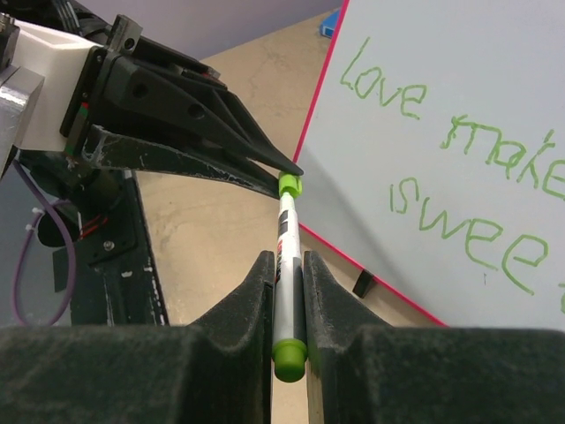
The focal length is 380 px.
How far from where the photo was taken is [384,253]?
1.289 feet

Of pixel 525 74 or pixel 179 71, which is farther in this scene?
pixel 525 74

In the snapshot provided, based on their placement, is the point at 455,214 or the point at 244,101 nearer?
the point at 455,214

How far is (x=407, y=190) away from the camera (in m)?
0.36

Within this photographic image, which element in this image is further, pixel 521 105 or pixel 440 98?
pixel 440 98

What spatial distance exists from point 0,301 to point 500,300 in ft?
1.93

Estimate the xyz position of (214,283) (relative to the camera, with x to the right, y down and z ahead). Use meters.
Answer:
(-0.083, 0.088, 0.472)

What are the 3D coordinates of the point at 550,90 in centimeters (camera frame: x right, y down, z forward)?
(19.7, -8.9, 27.4)

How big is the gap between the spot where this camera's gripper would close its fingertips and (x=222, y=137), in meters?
0.10

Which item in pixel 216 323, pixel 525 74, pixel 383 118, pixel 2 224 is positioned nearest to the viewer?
pixel 216 323

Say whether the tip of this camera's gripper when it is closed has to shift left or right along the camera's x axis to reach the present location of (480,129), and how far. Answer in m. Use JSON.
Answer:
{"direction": "right", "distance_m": 0.160}

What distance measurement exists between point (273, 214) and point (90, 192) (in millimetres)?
245

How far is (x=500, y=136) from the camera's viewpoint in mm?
301

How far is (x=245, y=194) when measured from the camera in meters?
0.54

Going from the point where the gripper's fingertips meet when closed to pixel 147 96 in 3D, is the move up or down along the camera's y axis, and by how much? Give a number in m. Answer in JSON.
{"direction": "up", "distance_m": 0.075}

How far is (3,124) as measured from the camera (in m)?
0.14

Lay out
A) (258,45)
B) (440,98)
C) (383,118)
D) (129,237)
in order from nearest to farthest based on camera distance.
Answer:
1. (440,98)
2. (383,118)
3. (129,237)
4. (258,45)

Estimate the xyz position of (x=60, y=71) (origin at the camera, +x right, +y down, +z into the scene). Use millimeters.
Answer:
(-101, -64, 178)

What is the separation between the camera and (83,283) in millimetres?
497

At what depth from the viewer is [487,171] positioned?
1.027ft

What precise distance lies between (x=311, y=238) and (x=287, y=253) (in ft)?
1.08

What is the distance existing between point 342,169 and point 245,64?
39.3cm

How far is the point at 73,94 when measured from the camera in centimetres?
19.2

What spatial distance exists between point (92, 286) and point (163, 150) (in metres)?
0.35

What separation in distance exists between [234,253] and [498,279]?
11.74 inches

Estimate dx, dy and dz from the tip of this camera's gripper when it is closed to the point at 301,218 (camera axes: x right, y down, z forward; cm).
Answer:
(1.9, -1.0, 30.2)

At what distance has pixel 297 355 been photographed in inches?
3.81
